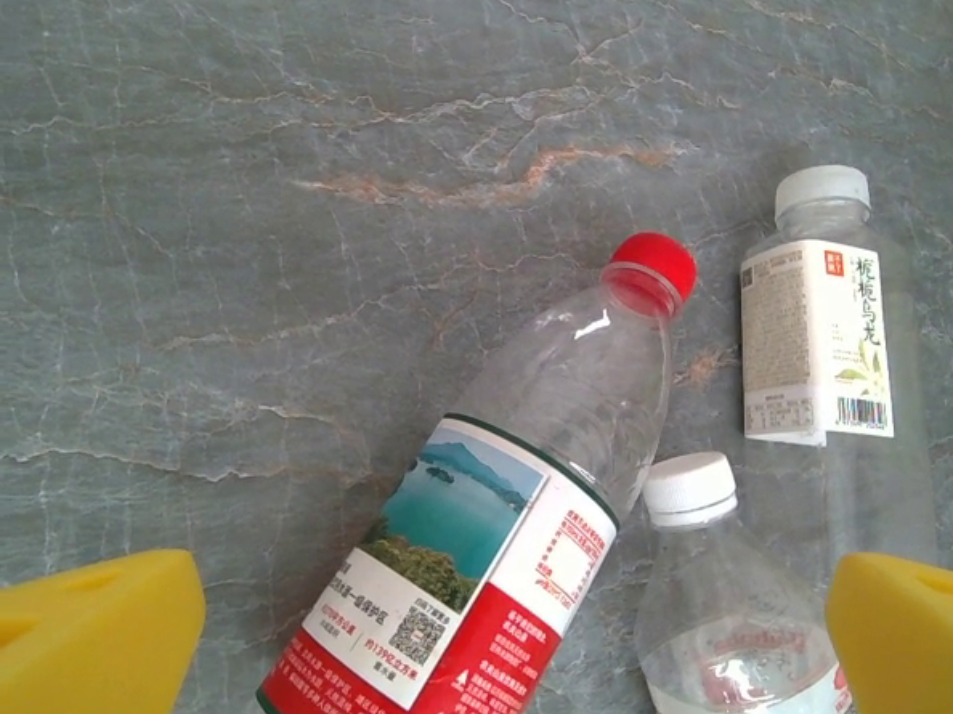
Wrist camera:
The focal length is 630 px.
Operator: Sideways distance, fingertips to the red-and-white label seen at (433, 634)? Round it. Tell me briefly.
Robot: About 2cm to the left, I think.
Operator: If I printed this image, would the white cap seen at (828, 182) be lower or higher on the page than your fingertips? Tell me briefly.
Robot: In the image, the white cap seen at (828, 182) appears higher than the fingertips.
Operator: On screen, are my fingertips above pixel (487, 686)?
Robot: Yes.
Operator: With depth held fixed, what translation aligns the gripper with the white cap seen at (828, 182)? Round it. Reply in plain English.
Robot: 14cm to the right and 2cm up to line up with the white cap seen at (828, 182).
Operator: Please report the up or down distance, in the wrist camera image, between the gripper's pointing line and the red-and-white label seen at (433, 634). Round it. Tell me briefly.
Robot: Roughly 6cm down.
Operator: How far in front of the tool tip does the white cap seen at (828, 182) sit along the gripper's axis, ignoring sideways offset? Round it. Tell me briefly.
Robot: I'd say 22cm.
